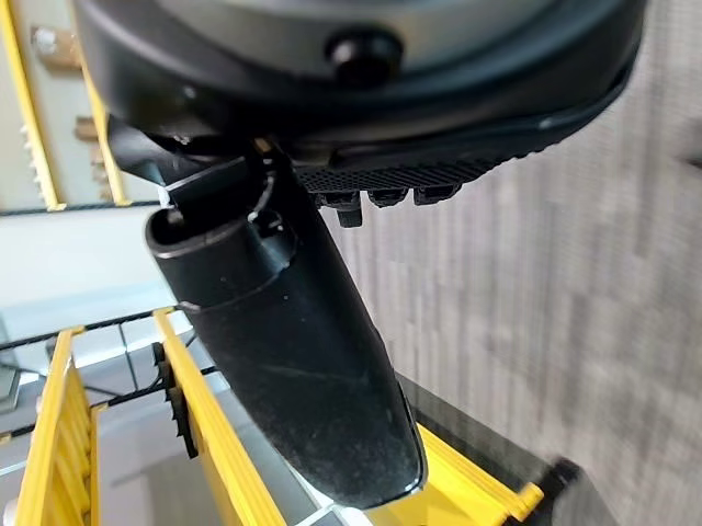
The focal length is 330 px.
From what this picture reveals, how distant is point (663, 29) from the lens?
443 millimetres

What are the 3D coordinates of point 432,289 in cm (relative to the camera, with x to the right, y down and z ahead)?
(22.7, 4.8, 90.3)

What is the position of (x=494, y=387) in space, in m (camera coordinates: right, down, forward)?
(0.354, 0.283, 0.809)

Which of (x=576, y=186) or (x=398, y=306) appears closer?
(x=576, y=186)

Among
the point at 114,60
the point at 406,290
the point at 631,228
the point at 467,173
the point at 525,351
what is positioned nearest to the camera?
the point at 114,60

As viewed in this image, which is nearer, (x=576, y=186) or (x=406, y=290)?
(x=576, y=186)

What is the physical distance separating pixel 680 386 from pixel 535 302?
249 mm

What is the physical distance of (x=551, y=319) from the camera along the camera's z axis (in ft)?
2.18

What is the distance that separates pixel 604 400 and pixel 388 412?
0.72m

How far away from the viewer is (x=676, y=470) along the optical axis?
54.5 centimetres

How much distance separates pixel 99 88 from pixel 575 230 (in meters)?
0.70

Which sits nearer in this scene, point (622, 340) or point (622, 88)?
point (622, 88)

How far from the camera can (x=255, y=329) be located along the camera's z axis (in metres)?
0.08

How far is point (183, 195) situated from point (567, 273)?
0.70 meters

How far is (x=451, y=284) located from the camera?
2.780 ft

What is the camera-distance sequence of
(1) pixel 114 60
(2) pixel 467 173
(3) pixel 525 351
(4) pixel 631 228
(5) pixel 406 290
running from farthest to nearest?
(5) pixel 406 290
(3) pixel 525 351
(4) pixel 631 228
(2) pixel 467 173
(1) pixel 114 60

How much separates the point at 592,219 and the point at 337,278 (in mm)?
642

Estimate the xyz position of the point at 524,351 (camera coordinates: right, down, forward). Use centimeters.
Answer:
(38.5, 17.4, 72.5)

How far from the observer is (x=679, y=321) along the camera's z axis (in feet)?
1.68

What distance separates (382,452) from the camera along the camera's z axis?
0.10 meters

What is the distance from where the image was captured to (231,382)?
88mm

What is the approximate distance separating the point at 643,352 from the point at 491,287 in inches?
11.14

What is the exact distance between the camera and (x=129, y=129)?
0.06 m
